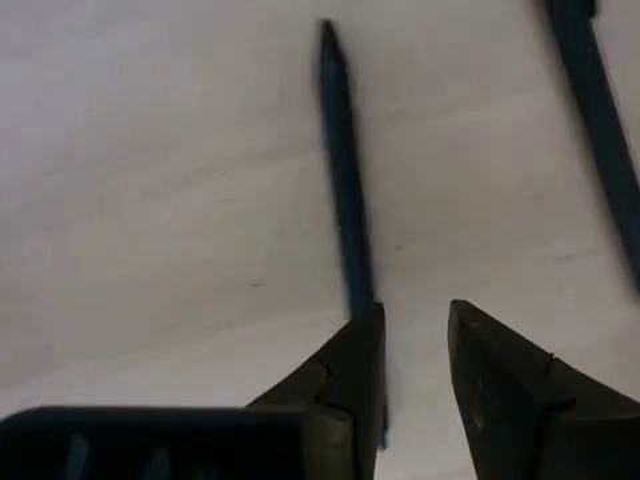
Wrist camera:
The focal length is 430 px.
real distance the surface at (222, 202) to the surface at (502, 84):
95 mm
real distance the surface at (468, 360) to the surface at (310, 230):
79 mm
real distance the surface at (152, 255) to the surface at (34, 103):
54 mm
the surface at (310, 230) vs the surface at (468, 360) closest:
The surface at (468, 360)
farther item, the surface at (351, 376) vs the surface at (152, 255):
The surface at (152, 255)
